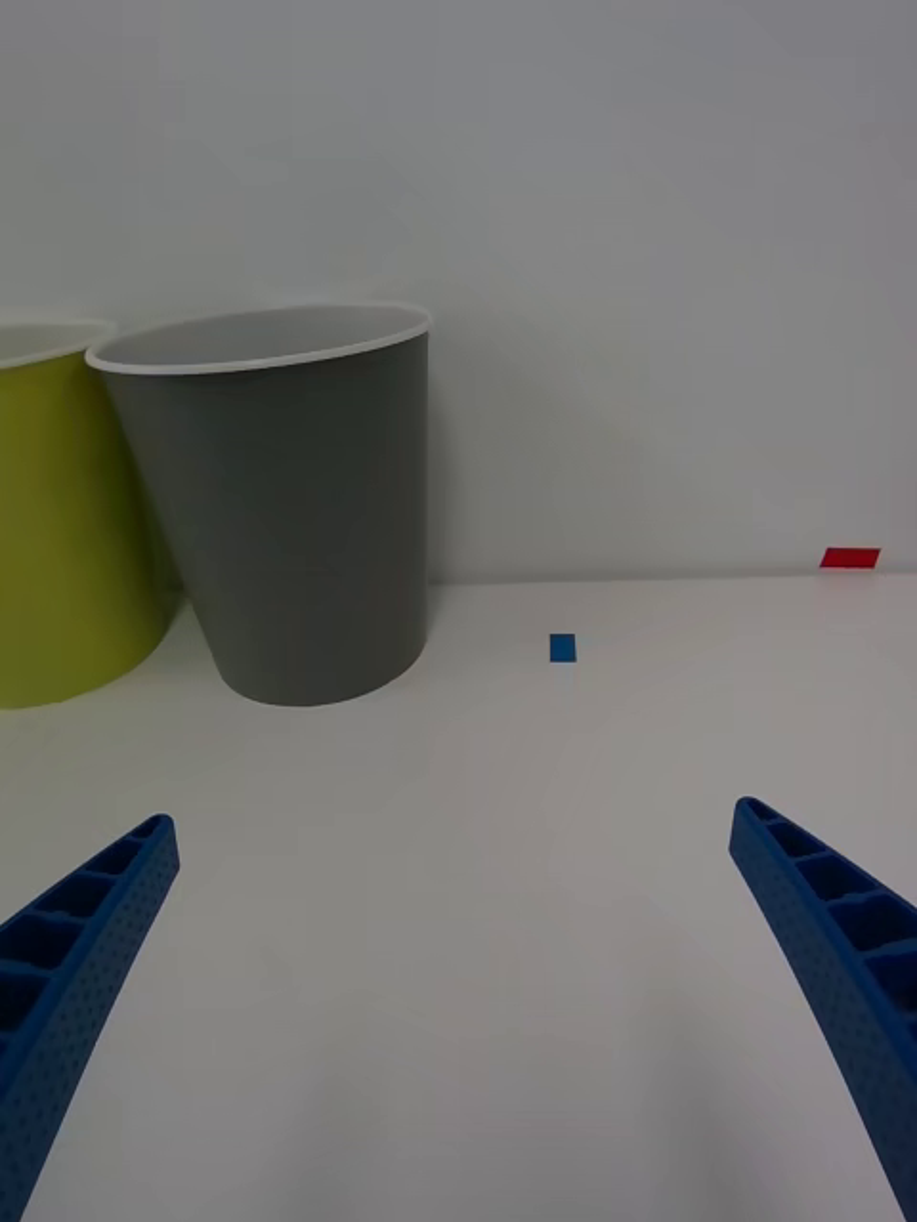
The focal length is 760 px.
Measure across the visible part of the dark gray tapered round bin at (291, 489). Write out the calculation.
Physical size ≈ 27.6 cm
Opposite edges: (258, 311), (270, 700)
Size in the image = √((270 - 258)² + (700 - 311)²) = 389 px
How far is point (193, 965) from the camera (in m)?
0.339
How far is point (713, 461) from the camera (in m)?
0.581
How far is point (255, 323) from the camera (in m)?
0.533
